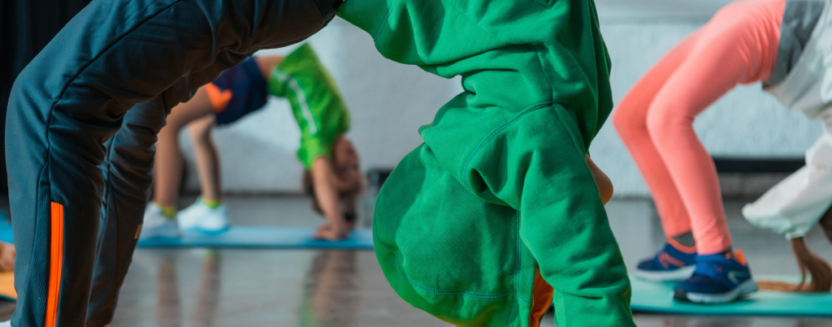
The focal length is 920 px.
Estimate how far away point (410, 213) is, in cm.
175.6
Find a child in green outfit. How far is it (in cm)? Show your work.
Location: (240, 102)
Opposite edges: (154, 178), (348, 115)
Size in pixels = sqrt((348 - 154)**2 + (178 - 115)**2) = 204 px
True size ~ 77.3 cm
Distance = focal length * true size / size in pixels = 920 * 77.3 / 204 = 348.6 cm
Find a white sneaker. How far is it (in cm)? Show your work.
Location: (203, 217)
Opposite edges: (176, 217), (227, 218)
Size in pixels = sqrt((227 - 176)**2 + (218 - 217)**2) = 51 px
True size ~ 19.9 cm
Distance = focal length * true size / size in pixels = 920 * 19.9 / 51 = 359.0 cm
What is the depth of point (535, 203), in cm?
157.9
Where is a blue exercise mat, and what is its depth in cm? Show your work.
Location: (262, 239)
Opposite edges: (138, 243), (371, 239)
Size in pixels = sqrt((371 - 138)**2 + (243 - 239)**2) = 233 px
True size ~ 84.7 cm
Distance = focal length * true size / size in pixels = 920 * 84.7 / 233 = 334.4 cm
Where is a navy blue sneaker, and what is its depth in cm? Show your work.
Location: (717, 280)
Opposite edges: (673, 292), (751, 270)
Size in pixels = sqrt((751 - 673)**2 + (292 - 270)**2) = 81 px
True size ~ 21.3 cm
Distance = focal length * true size / size in pixels = 920 * 21.3 / 81 = 241.9 cm
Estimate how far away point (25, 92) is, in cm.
159.5
